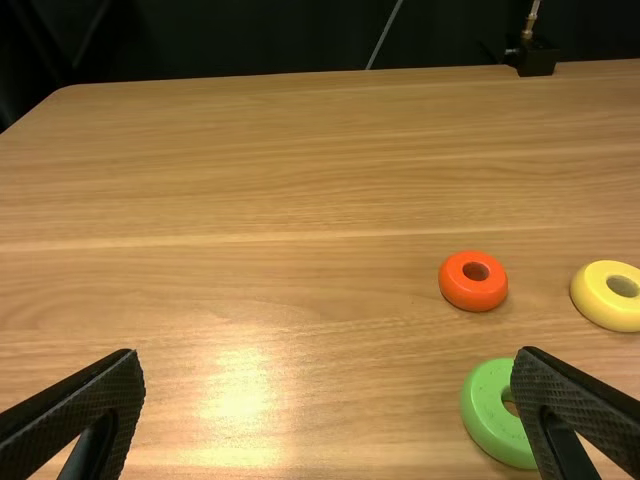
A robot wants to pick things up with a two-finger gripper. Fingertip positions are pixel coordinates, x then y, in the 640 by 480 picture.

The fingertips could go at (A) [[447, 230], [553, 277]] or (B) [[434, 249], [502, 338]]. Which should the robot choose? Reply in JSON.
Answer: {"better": "B", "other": "misses"}

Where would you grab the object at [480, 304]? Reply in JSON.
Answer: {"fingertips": [[422, 272], [521, 305]]}

